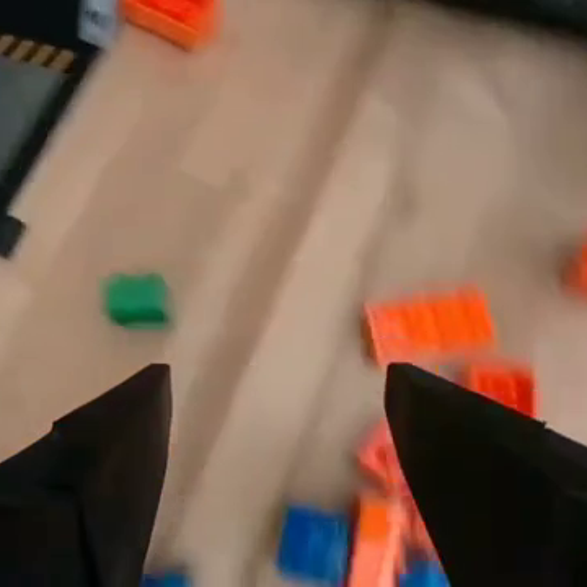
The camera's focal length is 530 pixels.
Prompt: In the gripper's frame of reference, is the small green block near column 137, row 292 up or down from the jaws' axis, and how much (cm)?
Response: 4.2 down

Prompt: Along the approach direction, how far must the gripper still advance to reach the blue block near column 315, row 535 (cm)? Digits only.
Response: 9.7

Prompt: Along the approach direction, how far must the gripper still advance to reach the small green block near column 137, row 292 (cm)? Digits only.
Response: 17.0

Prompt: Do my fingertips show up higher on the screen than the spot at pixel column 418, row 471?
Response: yes

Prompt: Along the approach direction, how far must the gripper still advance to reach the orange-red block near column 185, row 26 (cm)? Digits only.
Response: 29.7

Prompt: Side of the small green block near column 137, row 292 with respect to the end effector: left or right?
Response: left

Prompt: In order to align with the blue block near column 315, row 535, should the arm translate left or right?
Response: right

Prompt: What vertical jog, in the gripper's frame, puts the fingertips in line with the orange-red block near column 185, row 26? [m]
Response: 0.100 up

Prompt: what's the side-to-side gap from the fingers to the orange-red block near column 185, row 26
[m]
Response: 0.045 left

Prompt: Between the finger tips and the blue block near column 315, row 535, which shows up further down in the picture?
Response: the blue block near column 315, row 535

